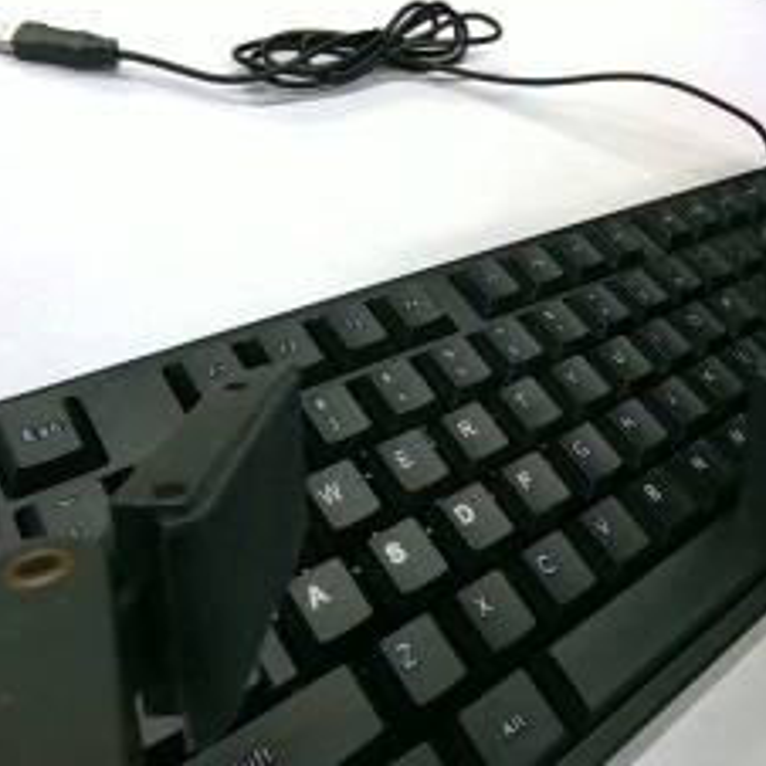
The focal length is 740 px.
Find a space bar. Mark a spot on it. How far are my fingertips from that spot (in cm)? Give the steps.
Where the fingertips would meet: pixel (534, 401), depth ~ 11.2 cm
Space bar: pixel (601, 662), depth ~ 15.3 cm
Ahead = object depth - fingertip depth = 15.3 - 11.2 = 4.1 cm
Right of the fingertips ~ 1.8 cm
Down from the fingertips ~ 5.7 cm
Total distance = sqrt(ahead**2 + right**2 + down**2) = sqrt(4.1**2 + 1.8**2 + 5.7**2) = 7.2 cm
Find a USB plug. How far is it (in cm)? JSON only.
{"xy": [32, 42], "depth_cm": 25.5}
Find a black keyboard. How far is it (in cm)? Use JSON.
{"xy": [533, 577], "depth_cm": 16.2}
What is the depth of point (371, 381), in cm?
18.3
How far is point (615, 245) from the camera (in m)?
0.250
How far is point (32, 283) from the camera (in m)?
0.194
